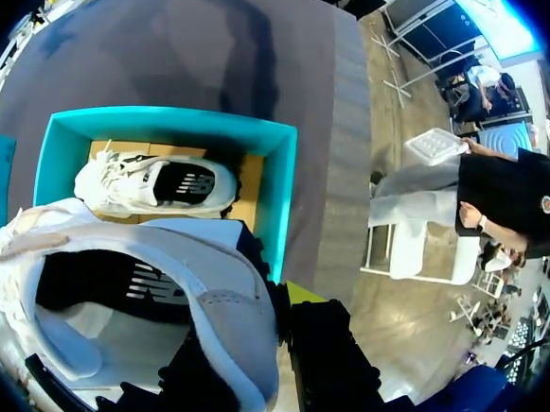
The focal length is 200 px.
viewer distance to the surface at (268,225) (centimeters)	26
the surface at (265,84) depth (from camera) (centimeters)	35
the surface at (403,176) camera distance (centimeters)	88
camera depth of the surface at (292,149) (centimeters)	22
